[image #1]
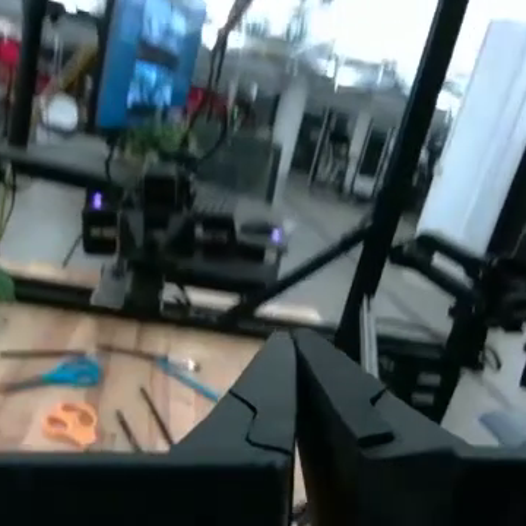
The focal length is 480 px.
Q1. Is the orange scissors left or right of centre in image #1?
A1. left

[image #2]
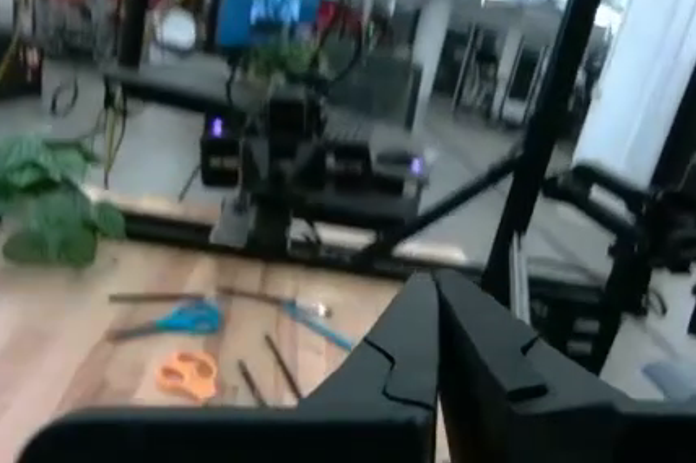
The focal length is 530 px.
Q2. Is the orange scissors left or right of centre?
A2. left

